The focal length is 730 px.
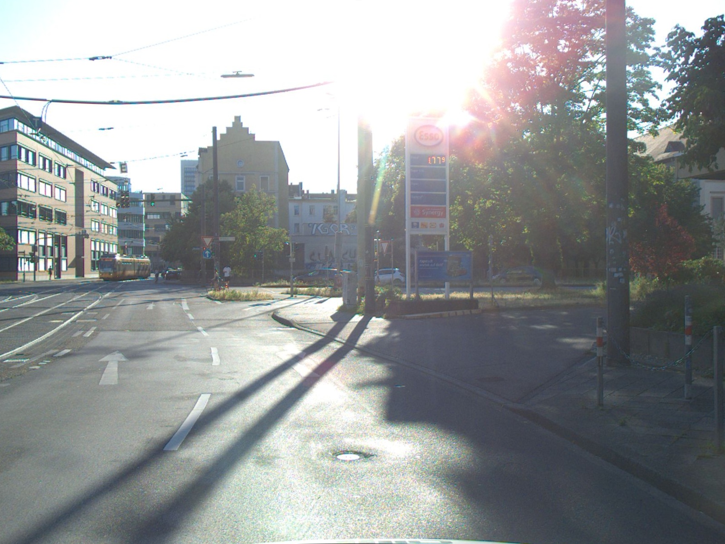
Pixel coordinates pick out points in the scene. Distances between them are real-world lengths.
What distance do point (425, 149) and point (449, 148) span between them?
16.3 feet

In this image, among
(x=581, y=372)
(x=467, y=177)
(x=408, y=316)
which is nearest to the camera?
(x=581, y=372)

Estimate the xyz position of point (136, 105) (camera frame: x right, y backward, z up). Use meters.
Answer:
(-7.09, -22.81, 4.96)

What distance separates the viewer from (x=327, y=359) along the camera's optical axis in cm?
1373

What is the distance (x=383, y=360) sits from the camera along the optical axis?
14076 mm

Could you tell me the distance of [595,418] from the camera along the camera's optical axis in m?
7.45

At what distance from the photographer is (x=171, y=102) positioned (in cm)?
2308

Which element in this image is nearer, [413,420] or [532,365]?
[413,420]

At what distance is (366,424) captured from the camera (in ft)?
25.1

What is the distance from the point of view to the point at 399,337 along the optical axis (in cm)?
1688

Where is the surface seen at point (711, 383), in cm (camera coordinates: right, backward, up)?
(436, -919, -133)

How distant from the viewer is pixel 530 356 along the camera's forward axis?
12689mm

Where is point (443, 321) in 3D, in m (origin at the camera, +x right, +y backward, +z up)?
(2.21, -19.99, -1.28)

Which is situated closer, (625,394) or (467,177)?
(625,394)

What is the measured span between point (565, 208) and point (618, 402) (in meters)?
25.0

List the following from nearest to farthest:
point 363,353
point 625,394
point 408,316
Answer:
point 625,394 → point 363,353 → point 408,316

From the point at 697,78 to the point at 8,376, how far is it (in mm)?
11568

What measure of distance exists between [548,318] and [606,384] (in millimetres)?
11205

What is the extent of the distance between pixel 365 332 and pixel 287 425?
11.4 m

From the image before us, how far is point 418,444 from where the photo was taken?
6.64 metres

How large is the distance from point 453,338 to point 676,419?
8.80m

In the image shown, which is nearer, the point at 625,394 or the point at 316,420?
the point at 316,420

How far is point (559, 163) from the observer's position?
3700 cm
